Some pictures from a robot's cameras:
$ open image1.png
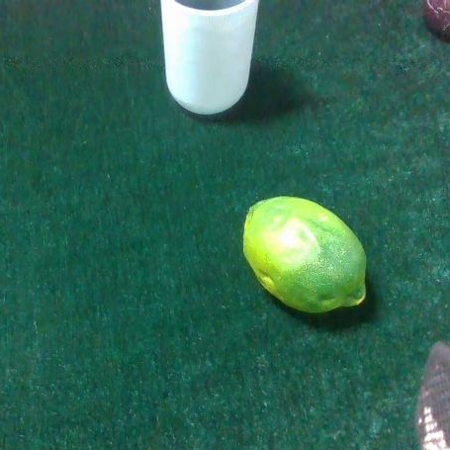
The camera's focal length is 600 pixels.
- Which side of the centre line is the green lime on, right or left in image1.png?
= right
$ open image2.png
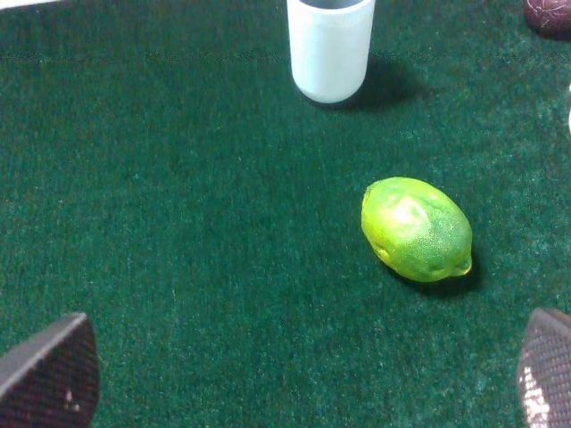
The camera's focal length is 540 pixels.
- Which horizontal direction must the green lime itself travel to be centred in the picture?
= left
